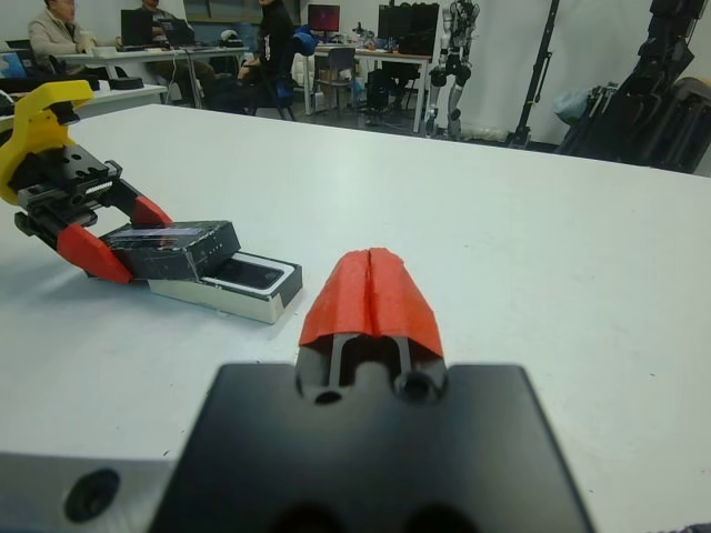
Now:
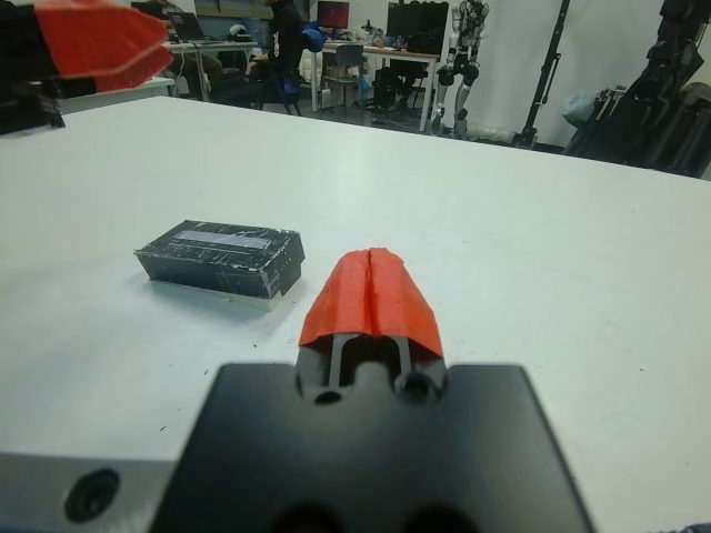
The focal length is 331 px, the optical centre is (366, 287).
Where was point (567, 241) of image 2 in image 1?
[565, 242]
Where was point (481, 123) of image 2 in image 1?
[474, 123]
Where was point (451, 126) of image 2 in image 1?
[445, 126]
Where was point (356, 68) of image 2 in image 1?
[348, 70]
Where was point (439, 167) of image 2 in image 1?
[435, 169]
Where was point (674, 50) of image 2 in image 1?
[665, 46]
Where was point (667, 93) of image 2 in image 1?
[659, 89]
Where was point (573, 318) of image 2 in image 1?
[575, 321]
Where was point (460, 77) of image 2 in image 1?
[452, 77]
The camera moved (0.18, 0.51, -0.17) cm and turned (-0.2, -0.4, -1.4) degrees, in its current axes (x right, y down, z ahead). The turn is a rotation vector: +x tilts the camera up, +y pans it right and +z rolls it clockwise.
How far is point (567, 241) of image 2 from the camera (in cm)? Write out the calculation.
Same point in image 1: (565, 242)
Lens distortion: small
Without the rotation = (565, 242) rotated by (0.2, 0.4, 1.4) degrees = (569, 246)
Shift in y = 246 - 241 = 5 px, too small to triangulate
Estimated depth ≈ 34.7 cm
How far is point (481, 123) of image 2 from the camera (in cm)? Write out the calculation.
Same point in image 1: (474, 123)
Lens distortion: small
Without the rotation = (474, 123) rotated by (0.2, 0.4, 1.4) degrees = (481, 124)
Shift in y = 124 - 123 = 1 px, too small to triangulate
Estimated depth ≈ 334.7 cm
